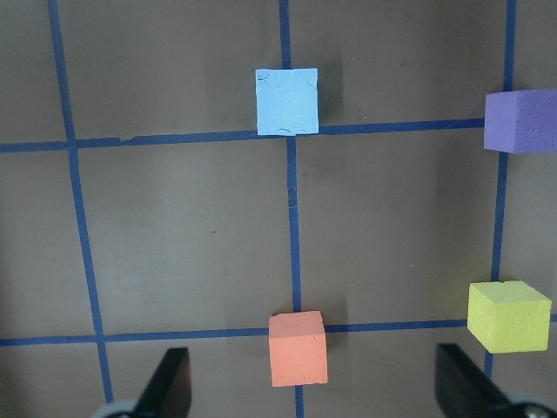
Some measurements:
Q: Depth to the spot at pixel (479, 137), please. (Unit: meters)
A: 0.446m
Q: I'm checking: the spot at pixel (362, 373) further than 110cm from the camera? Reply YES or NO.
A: NO
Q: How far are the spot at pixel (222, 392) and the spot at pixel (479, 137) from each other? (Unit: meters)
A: 0.433m
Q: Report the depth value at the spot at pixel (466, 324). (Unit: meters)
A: 0.492m
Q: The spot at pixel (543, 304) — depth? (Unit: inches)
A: 16.6in
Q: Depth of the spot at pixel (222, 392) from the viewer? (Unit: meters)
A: 0.513m
